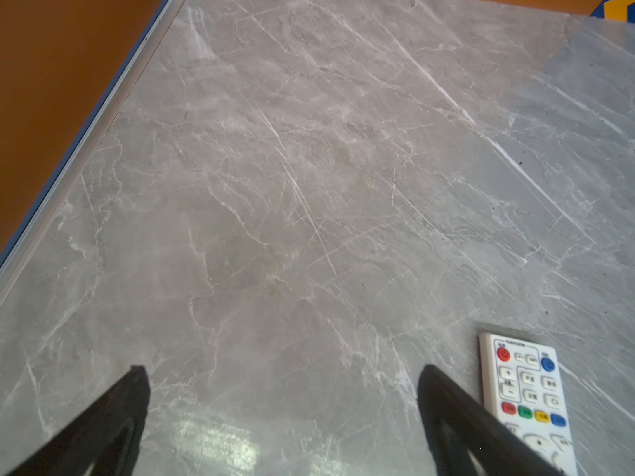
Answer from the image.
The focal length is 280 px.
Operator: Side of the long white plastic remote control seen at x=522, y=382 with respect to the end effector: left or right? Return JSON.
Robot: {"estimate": "right"}
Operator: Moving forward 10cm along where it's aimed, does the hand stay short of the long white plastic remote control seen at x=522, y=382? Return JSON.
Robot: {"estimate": false}
